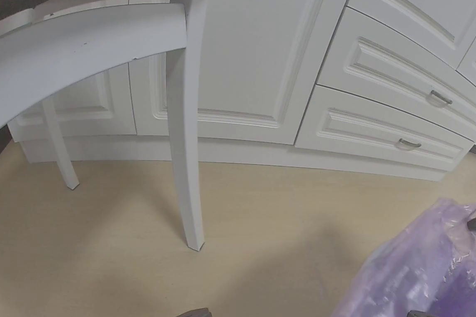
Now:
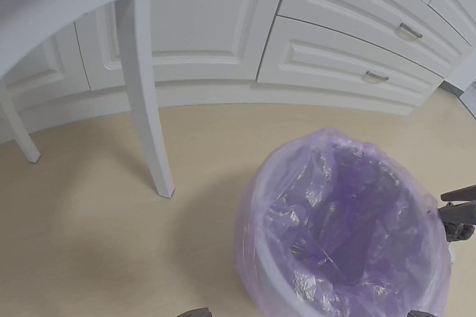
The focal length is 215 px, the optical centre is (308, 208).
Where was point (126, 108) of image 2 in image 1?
[168, 157]
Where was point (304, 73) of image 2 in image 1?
[340, 140]
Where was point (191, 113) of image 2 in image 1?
[229, 171]
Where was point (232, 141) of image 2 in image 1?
[266, 202]
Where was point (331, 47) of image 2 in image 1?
[366, 115]
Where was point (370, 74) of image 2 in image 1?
[403, 141]
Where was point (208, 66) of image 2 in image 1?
[249, 128]
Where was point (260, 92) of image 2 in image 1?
[297, 156]
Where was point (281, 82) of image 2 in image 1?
[317, 148]
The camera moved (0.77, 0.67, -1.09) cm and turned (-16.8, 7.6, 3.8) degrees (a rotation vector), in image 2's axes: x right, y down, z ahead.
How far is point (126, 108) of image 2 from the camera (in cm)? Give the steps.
In image 1: (168, 157)
Lens distortion: too large to triangulate
Estimated depth ≈ 40.3 cm
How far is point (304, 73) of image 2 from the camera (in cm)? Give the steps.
In image 1: (340, 140)
Lens distortion: too large to triangulate
Estimated depth ≈ 54.3 cm
